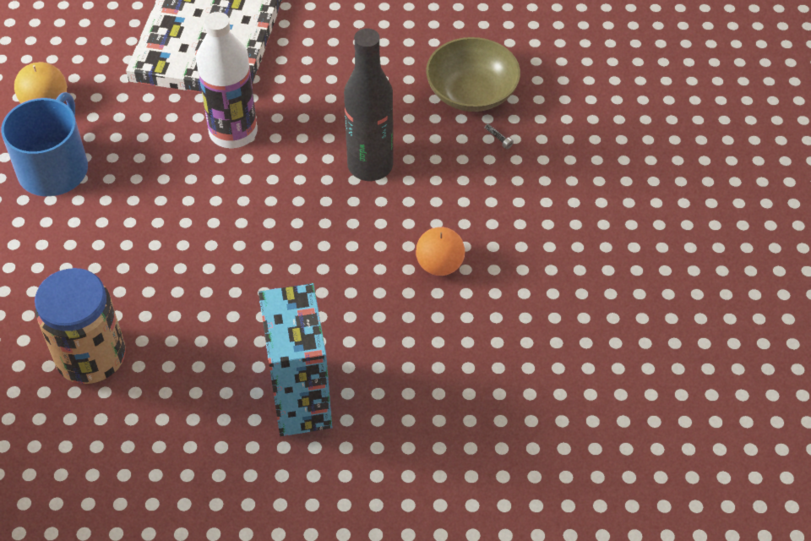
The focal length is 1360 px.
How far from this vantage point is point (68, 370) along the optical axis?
5.138ft

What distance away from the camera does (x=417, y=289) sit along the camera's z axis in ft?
5.48

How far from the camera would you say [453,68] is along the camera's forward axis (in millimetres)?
1870

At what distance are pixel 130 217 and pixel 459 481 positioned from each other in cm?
55.2

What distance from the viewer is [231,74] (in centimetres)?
168.8

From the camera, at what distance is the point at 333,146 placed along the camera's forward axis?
1800 mm

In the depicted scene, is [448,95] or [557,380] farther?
[448,95]

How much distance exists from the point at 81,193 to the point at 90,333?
0.998 feet

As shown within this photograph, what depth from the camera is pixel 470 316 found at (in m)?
1.65

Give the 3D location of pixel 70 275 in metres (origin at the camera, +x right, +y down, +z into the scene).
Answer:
(-0.375, 0.006, 1.524)

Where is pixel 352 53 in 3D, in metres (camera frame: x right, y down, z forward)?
(-0.074, -0.302, 1.897)

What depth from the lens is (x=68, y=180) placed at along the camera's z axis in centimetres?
174.1

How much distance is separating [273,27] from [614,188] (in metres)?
0.54

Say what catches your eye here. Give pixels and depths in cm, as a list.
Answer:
- mug (43, 133): 178.2 cm

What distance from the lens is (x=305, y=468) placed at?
60.22 inches

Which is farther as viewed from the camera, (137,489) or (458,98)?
(458,98)

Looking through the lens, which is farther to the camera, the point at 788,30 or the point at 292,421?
the point at 788,30

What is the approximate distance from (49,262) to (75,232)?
5.4 cm
